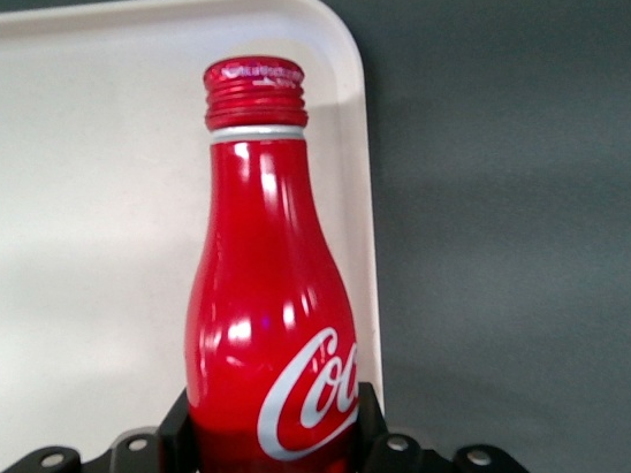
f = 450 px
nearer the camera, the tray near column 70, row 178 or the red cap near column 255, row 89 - The red cap
